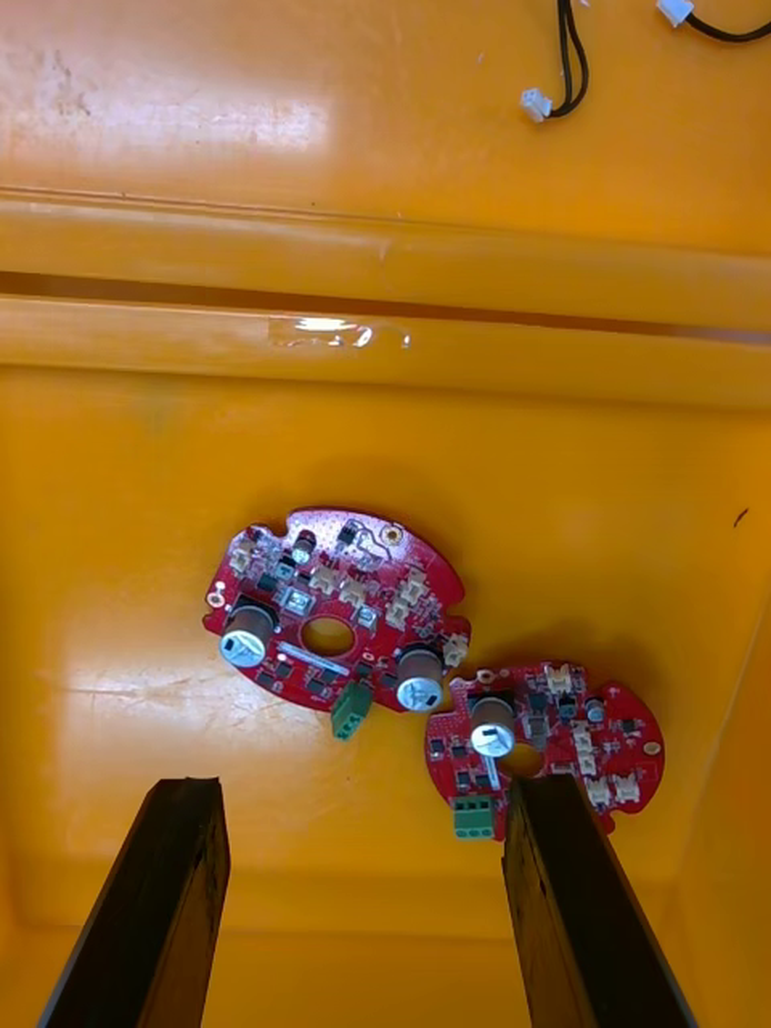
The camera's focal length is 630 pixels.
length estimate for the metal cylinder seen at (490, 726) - 21 mm
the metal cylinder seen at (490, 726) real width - 15 mm
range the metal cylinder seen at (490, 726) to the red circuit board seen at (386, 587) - 64 mm
